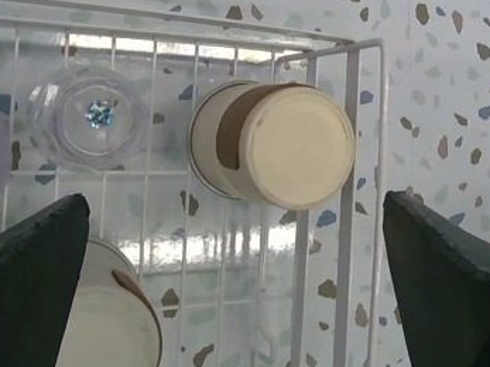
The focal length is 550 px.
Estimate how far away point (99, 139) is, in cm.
25.7
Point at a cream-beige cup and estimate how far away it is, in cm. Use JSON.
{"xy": [273, 144], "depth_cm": 27.6}
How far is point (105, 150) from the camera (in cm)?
25.8
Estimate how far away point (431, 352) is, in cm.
10.8
